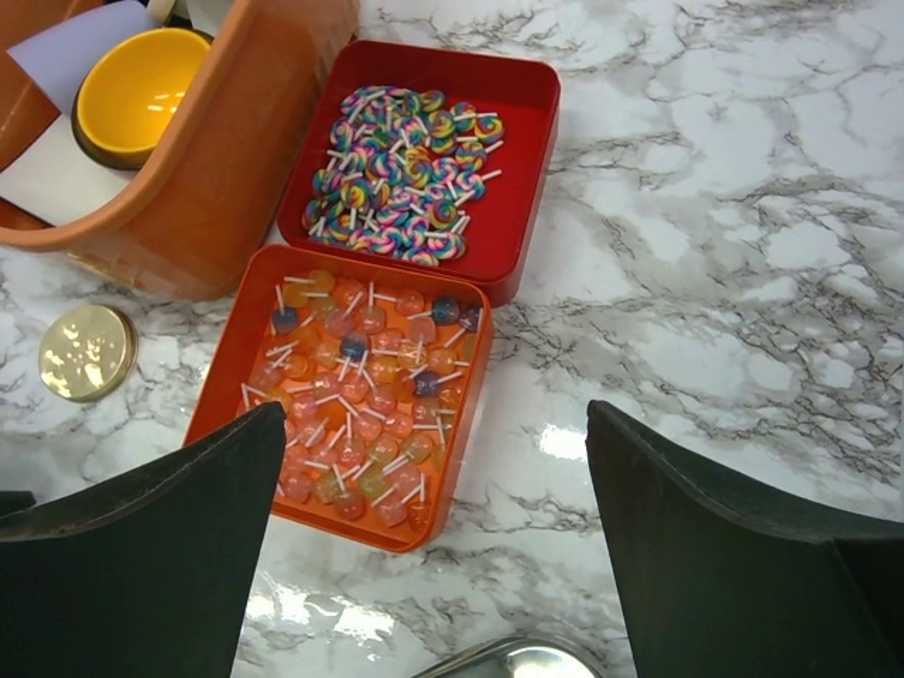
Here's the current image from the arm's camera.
Query: What is the separation between the fingertips and the gold lid seen at x=86, y=356?
Result: 443 millimeters
Query: What is the separation between the fingertips and the orange bin seen at x=180, y=233?
Result: 288 millimeters
